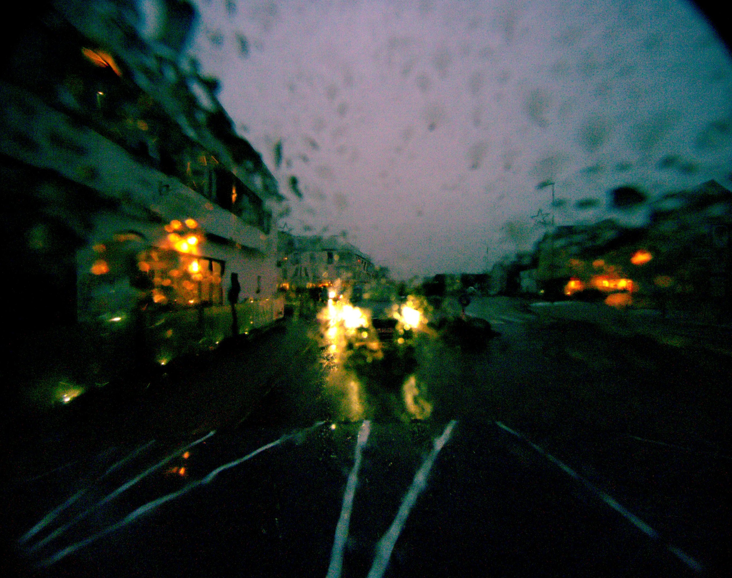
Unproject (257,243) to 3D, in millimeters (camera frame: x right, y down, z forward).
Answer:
(-5801, -2575, 13570)

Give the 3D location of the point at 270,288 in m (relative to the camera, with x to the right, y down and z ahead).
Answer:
(-5.90, -0.22, 15.58)

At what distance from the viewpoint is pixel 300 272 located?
54.2 metres

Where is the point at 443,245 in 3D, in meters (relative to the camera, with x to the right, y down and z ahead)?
(2.34, -1.41, 7.89)

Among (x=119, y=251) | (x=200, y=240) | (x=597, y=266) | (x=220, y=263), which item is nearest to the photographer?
(x=119, y=251)

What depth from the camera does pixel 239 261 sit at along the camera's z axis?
456 inches

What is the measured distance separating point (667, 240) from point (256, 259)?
40.3 m

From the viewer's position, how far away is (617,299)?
25691mm

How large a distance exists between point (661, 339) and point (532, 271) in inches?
2306

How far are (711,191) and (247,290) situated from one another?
44667 millimetres

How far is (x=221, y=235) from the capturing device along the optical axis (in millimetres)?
9922

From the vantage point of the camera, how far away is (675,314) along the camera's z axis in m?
11.8

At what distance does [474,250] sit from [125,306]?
9.04m

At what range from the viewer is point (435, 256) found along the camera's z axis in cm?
774

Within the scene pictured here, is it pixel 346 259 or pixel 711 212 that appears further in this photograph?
pixel 346 259

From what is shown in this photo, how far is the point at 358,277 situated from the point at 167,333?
5787cm

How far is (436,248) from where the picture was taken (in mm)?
7983

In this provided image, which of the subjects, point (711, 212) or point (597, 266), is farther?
point (597, 266)

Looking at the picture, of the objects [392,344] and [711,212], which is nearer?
[392,344]

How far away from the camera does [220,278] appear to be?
10063 millimetres

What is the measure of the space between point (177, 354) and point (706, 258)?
147 ft

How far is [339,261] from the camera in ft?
160

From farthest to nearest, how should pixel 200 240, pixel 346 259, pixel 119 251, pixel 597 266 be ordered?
1. pixel 346 259
2. pixel 597 266
3. pixel 200 240
4. pixel 119 251
